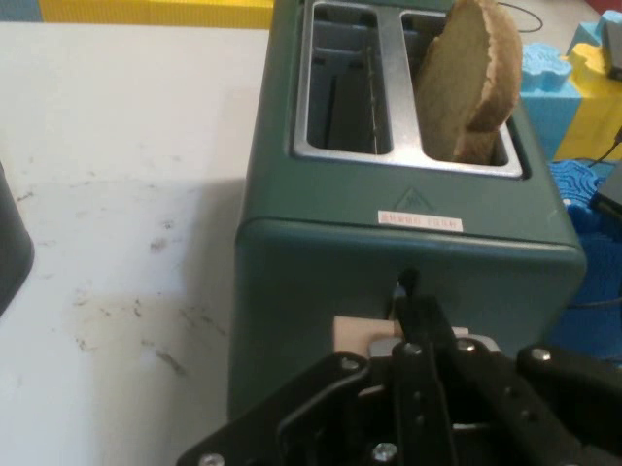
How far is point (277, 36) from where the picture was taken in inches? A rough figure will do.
12 inches

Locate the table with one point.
(127, 243)

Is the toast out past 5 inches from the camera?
yes

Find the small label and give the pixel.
(421, 220)

